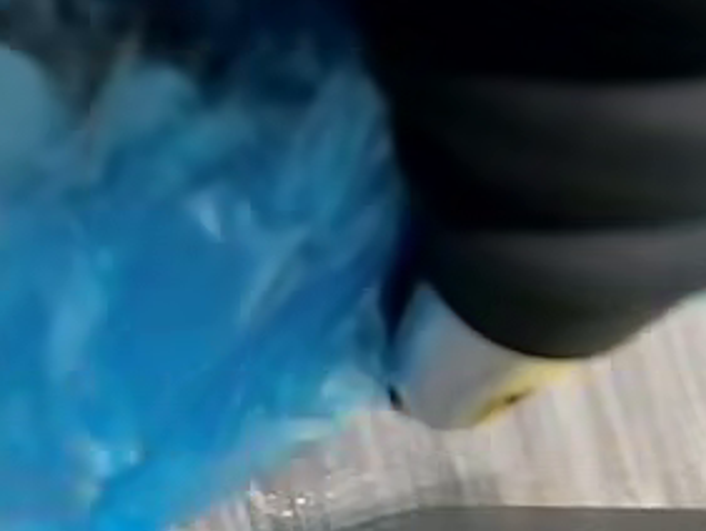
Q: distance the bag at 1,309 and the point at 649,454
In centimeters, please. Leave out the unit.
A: 90.4
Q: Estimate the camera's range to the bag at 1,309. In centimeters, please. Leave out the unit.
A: 7.6
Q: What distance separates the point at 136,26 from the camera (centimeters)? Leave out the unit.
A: 7.4
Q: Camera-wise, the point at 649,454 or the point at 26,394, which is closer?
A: point at 26,394
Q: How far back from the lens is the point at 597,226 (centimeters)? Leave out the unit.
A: 6.6
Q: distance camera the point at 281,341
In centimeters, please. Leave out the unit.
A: 8.5
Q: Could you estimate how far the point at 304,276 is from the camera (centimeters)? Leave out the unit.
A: 8.3
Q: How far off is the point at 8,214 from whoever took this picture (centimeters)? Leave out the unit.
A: 7.5
